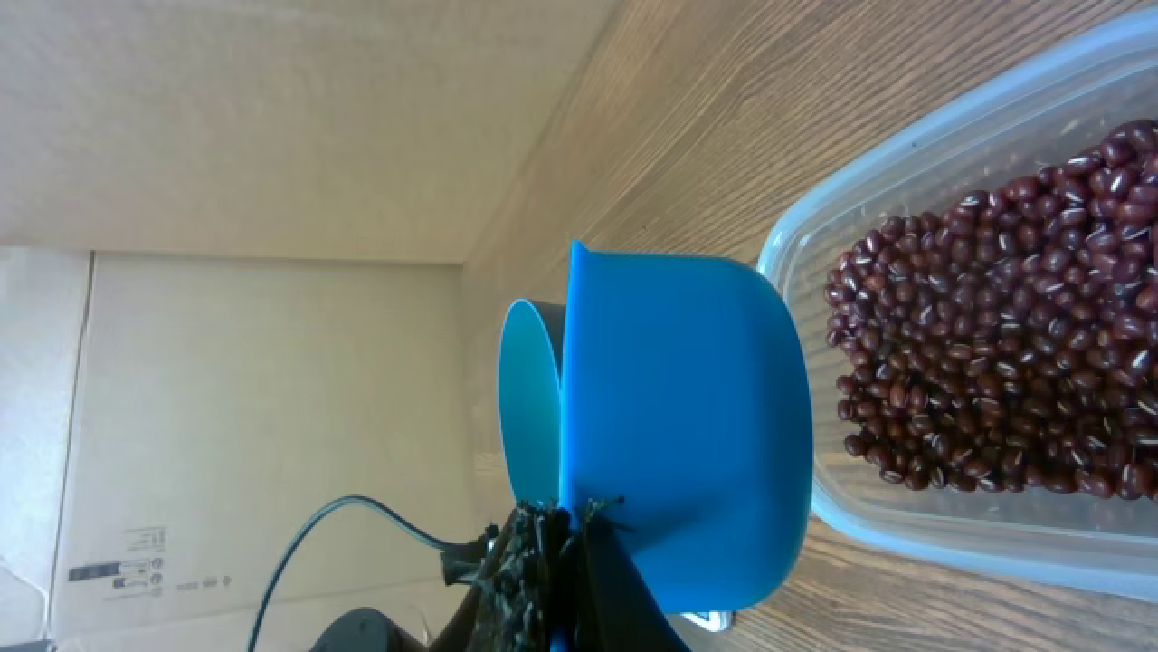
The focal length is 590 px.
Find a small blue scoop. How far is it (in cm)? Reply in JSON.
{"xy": [684, 428], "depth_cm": 10.1}
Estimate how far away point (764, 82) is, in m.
0.323
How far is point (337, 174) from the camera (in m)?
0.745
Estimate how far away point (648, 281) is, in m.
0.115
